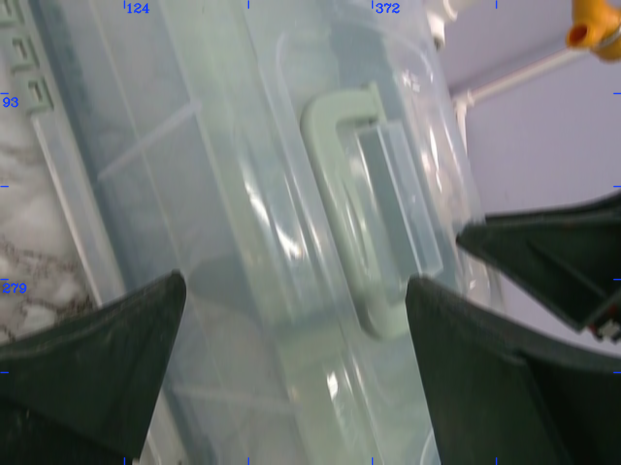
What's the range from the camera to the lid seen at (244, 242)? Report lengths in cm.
13.4 centimetres

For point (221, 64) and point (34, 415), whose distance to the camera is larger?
point (221, 64)

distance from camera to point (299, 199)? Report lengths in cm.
14.4 centimetres

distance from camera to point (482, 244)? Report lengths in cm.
23.0 centimetres

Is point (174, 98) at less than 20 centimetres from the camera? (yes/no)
yes

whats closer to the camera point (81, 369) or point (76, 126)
point (81, 369)

